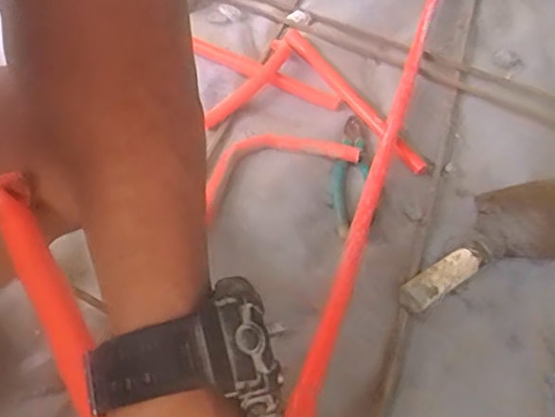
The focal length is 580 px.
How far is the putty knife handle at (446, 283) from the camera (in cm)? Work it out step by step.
Opposite edges: (403, 305), (477, 253)
Real size ≈ 10.3 cm
Size in the image = √((477 − 403)² + (305 − 253)²) = 90 px
Depth = focal length × real size ÷ size in the image = 580 × 10.3 ÷ 90 = 66.4 cm
